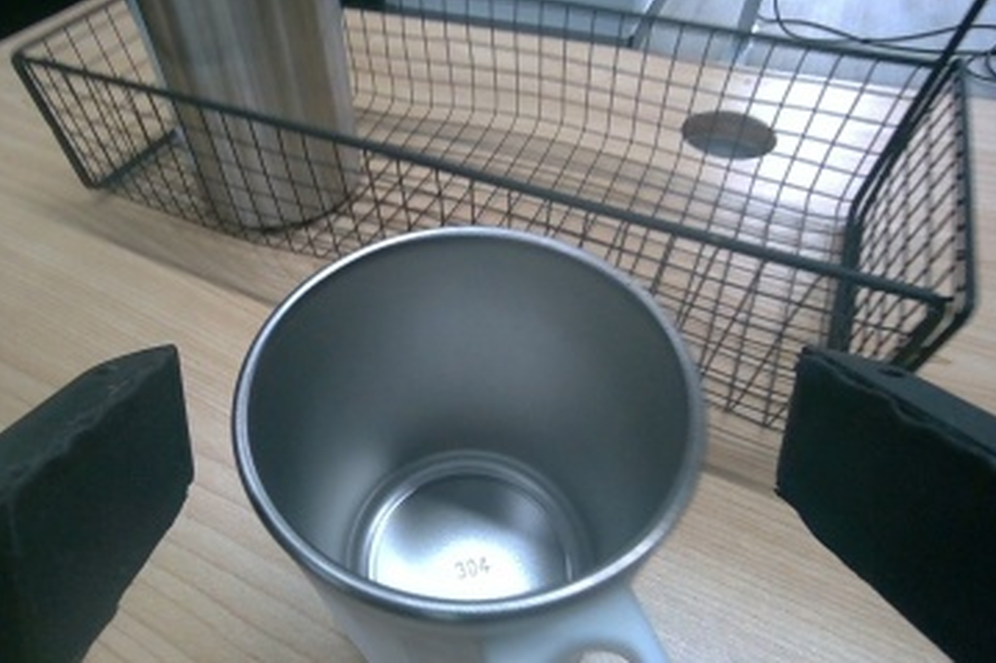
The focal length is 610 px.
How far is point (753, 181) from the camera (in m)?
0.306
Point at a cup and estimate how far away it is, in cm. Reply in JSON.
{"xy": [467, 403], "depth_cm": 17.0}
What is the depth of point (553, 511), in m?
0.170
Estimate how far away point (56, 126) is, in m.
0.304
